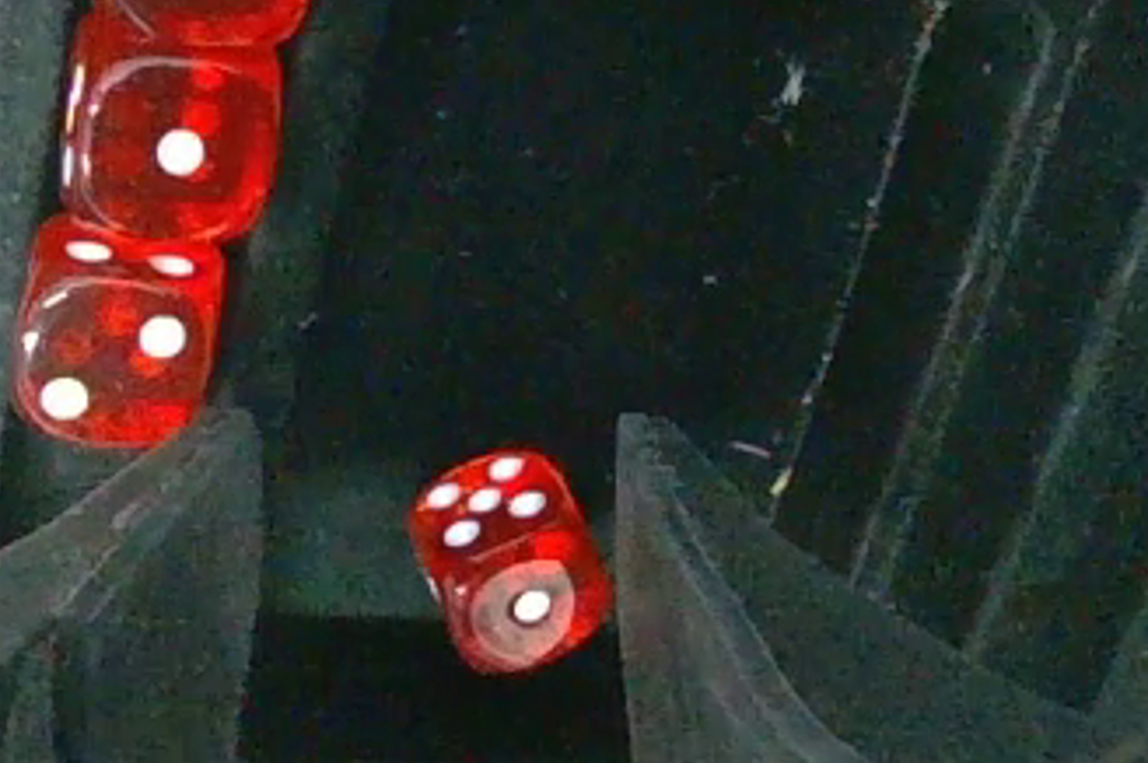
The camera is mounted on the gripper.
- depth reading for the red die @ (124,295): 0.140 metres.
- width (the red die @ (124,295)): 0.018 metres.
